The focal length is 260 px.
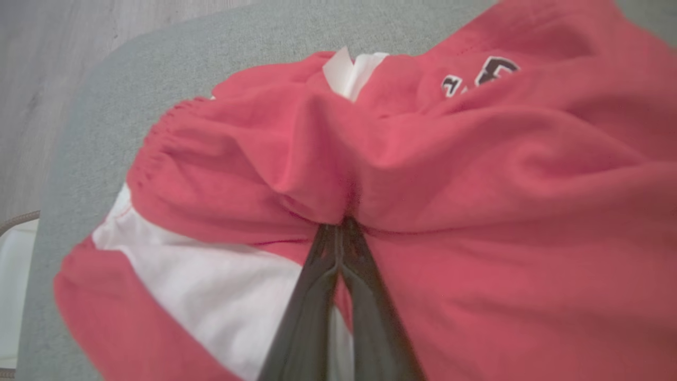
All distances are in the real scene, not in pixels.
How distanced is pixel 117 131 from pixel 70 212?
6.3 centimetres

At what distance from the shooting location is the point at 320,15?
190mm

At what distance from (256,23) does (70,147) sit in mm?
170

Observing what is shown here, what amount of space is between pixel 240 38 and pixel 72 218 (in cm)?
17.2

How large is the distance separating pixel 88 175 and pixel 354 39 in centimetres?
20.6

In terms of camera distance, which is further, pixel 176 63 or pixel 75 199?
pixel 176 63

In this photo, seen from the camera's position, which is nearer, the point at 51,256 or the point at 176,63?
the point at 51,256

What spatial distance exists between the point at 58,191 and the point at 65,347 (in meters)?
0.107

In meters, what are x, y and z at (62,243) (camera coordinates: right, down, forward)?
(-0.178, 0.027, 0.158)

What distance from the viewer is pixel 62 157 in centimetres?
18.4

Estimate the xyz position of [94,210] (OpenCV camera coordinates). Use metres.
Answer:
(-0.158, 0.006, 0.161)

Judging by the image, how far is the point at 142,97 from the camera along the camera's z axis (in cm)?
18.6

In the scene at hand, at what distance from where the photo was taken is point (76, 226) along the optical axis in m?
0.160

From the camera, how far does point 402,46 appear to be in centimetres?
16.8

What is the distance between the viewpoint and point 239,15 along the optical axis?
8.06 inches

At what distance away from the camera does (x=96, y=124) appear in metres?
0.187

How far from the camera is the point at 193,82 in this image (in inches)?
7.19

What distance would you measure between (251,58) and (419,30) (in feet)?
0.387

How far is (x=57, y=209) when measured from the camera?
168 mm

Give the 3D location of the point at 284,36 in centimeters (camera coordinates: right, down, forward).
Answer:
(-4.0, -12.1, 18.6)
